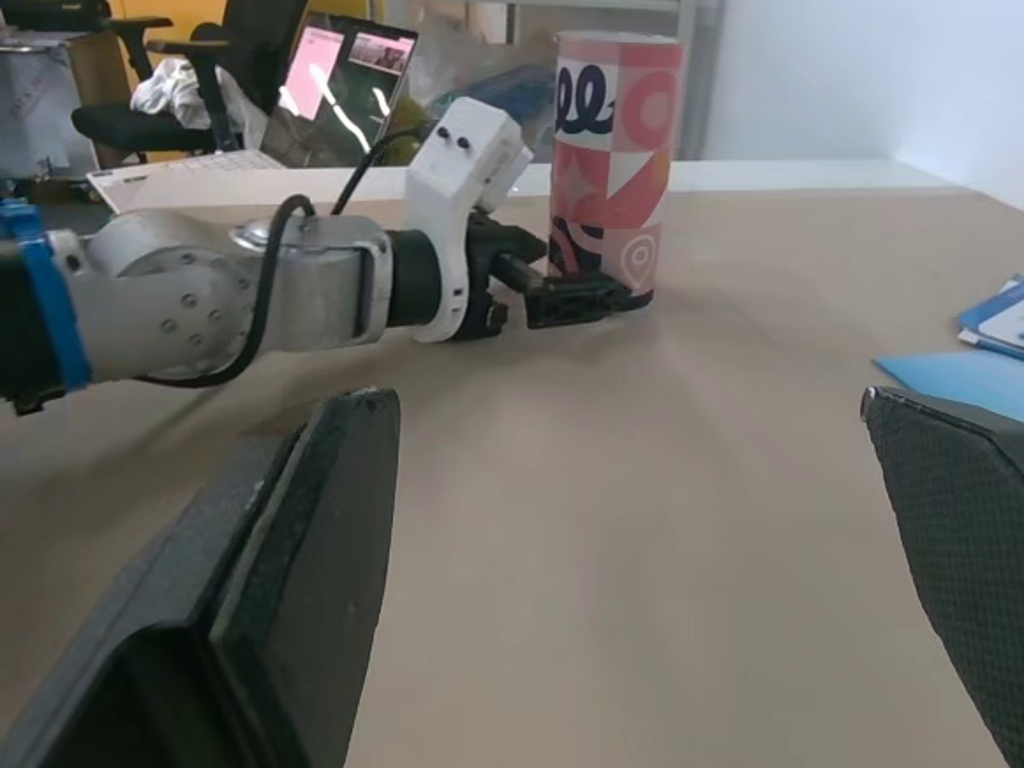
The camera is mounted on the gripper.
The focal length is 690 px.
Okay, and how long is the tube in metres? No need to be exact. Around 0.13 meters
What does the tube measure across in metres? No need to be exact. Around 0.07 meters
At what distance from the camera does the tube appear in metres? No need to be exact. Around 0.37 meters
